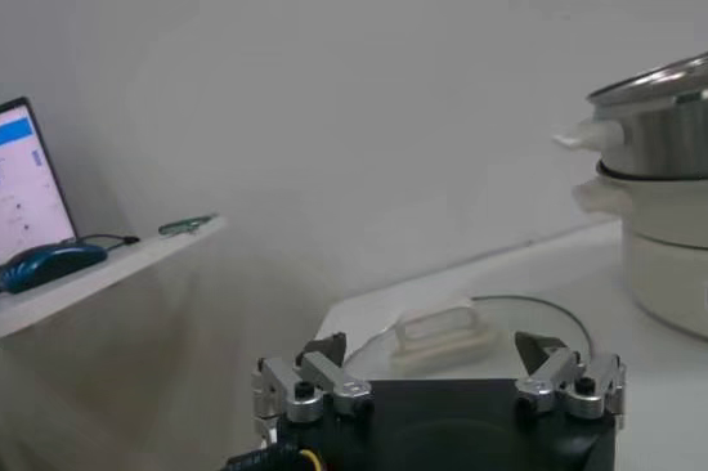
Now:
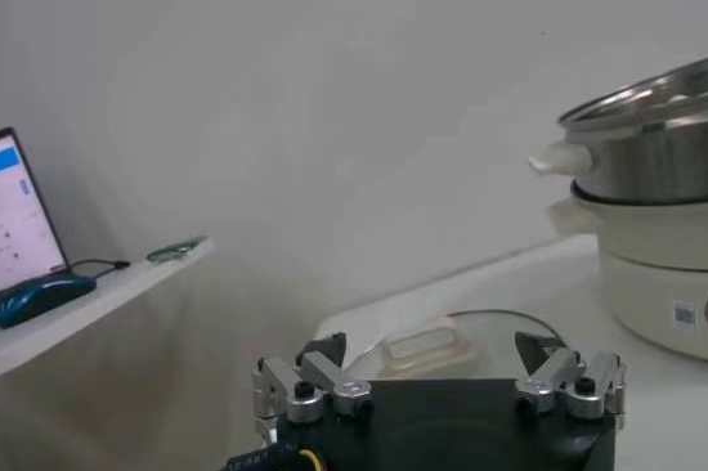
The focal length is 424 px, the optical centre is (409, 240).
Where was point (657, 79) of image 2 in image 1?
[692, 60]
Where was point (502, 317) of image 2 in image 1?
[520, 302]
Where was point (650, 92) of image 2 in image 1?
[684, 73]
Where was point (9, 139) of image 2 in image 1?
[23, 109]
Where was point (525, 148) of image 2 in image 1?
[545, 134]
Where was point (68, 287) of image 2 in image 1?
[79, 255]
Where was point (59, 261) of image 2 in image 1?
[69, 234]
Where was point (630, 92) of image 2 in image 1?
[663, 72]
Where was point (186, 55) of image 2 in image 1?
[202, 29]
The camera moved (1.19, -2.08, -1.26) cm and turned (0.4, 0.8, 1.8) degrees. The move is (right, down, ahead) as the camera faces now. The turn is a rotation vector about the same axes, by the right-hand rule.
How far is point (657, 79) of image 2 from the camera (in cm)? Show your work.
Same point in image 1: (692, 60)
Lens distortion: small
With the camera's turn undone = (692, 60) rotated by (-0.4, -0.8, -1.8) degrees = (677, 56)
Shift in y = 56 - 79 = -23 px
Pixels from centre = 56 - 240 = -184 px
Depth = (focal length · move down - pixels from centre · move ahead) / shift = (424 · (-2.08) - (-184) · (-1.26)) / (-23) = (-881.92 - 231.84) / (-23) = -1113.76 / (-23) = 48.4 cm
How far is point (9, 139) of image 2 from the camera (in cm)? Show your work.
Same point in image 1: (23, 109)
Lens distortion: small
With the camera's turn undone = (23, 109) rotated by (-0.4, -0.8, -1.8) degrees = (9, 123)
Shift in y = 123 - 139 = -16 px
Pixels from centre = 123 - 240 = -117 px
Depth = (focal length · move down - pixels from centre · move ahead) / shift = (424 · (-2.08) - (-117) · (-1.26)) / (-16) = (-881.92 - 147.42) / (-16) = -1029.34 / (-16) = 64.3 cm
